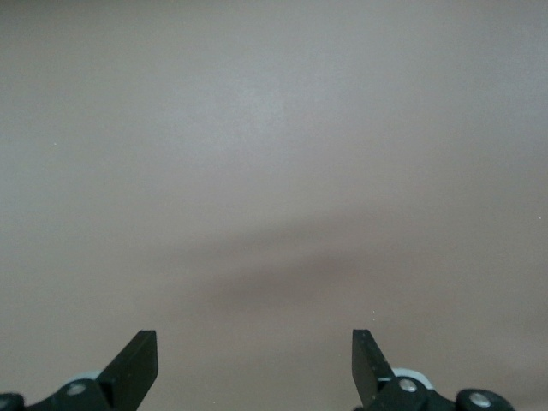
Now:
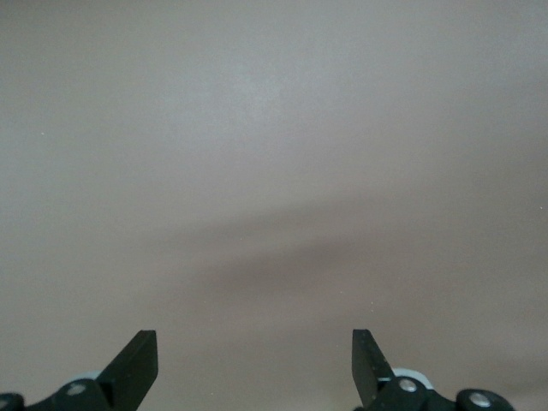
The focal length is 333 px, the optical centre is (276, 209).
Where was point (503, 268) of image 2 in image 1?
[504, 278]
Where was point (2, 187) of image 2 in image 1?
[14, 195]
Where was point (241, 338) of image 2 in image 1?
[243, 347]
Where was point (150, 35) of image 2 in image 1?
[159, 50]
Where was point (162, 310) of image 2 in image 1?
[165, 317]
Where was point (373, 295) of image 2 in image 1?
[375, 305]
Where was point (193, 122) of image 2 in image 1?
[200, 133]
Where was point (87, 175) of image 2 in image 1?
[96, 183]
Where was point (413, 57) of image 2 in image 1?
[412, 72]
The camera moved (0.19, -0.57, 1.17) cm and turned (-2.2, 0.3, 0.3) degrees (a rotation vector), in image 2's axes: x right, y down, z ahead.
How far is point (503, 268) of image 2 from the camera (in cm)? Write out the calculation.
Same point in image 1: (504, 278)
Lens distortion: small
With the camera's turn undone = (504, 278) rotated by (2.2, -0.3, -0.3) degrees = (500, 263)
Disparity in y = 263 - 268 = -5 px, too small to triangulate
Depth by eye ≈ 59.6 cm
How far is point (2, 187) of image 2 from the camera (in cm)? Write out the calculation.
Same point in image 1: (14, 195)
Lens distortion: small
With the camera's turn undone = (14, 195) rotated by (2.2, -0.3, -0.3) degrees = (10, 183)
Disparity in x = 10 - 2 = 8 px, too small to triangulate
Depth by eye ≈ 52.8 cm
